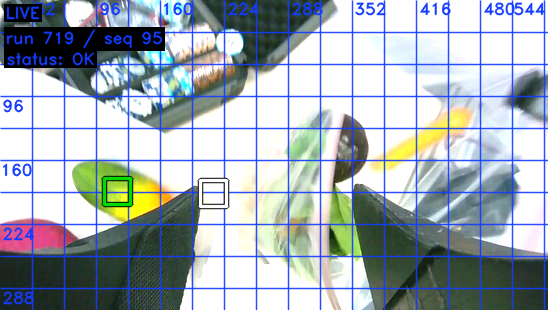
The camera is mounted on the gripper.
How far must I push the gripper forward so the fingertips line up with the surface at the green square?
7.9 centimeters
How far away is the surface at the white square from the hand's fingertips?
10.7 centimeters
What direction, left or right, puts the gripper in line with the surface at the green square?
left
